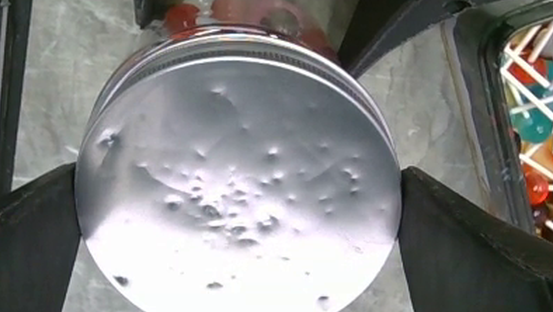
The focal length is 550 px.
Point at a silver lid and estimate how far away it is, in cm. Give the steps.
Pixel: (237, 191)
Edge pixels: (80, 159), (398, 212)
Size in the image = √((398 - 80)² + (212 - 159)²) = 322 px
Actual size ≈ 8.0 cm
Depth = focal length × actual size / size in the image = 550 × 8.0 / 322 = 13.7 cm
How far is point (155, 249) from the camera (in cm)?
14.0
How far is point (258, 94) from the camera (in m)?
0.126
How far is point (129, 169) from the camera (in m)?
0.134
